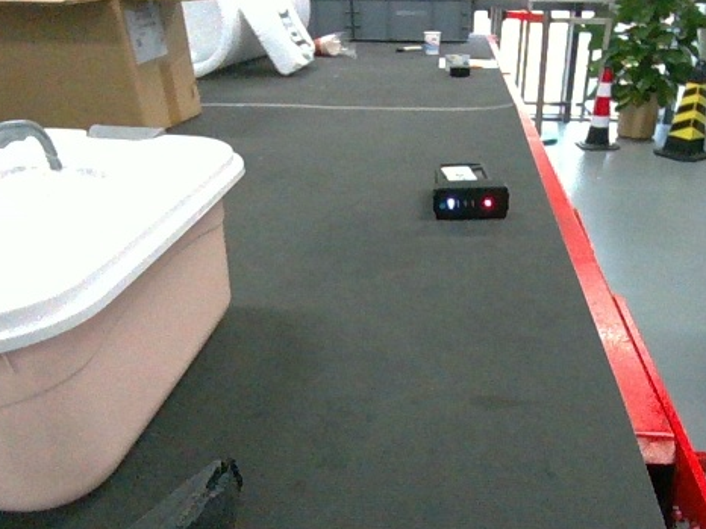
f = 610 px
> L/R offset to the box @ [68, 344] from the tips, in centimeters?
left 20.2 cm
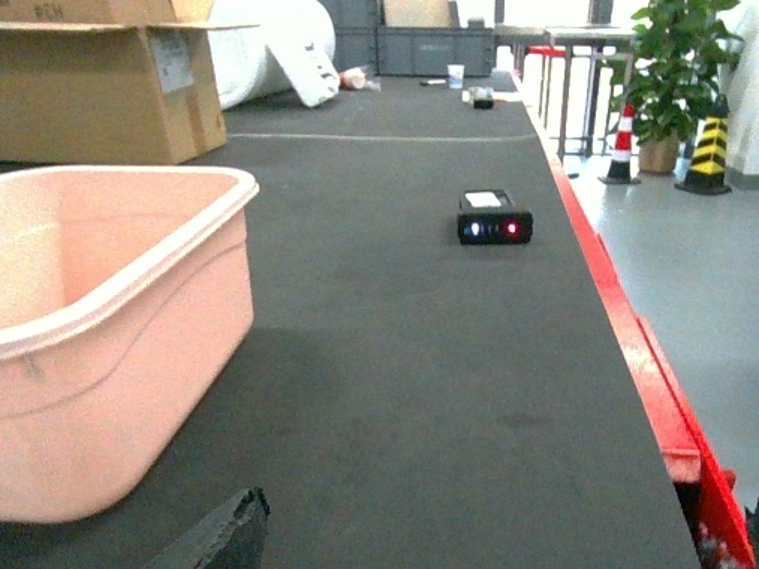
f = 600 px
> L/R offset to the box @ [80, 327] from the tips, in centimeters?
left 19.0 cm
